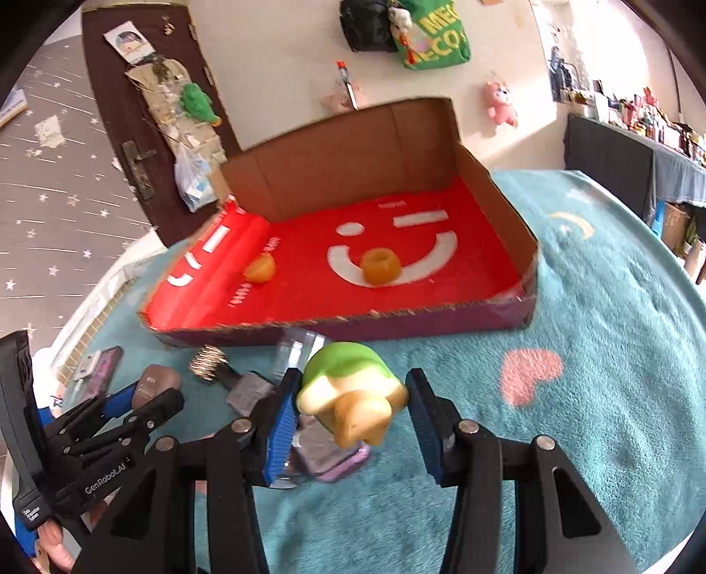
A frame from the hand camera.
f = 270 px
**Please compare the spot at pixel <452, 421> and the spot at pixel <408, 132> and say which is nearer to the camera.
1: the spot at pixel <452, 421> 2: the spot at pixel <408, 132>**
1

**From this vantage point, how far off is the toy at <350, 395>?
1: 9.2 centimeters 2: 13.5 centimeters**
1

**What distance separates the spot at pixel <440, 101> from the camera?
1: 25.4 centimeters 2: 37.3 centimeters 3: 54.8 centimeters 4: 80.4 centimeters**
1

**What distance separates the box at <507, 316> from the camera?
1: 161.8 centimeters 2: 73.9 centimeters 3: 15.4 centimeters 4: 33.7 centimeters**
3

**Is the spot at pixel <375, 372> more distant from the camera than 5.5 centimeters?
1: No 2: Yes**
2

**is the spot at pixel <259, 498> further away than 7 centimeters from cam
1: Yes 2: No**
1

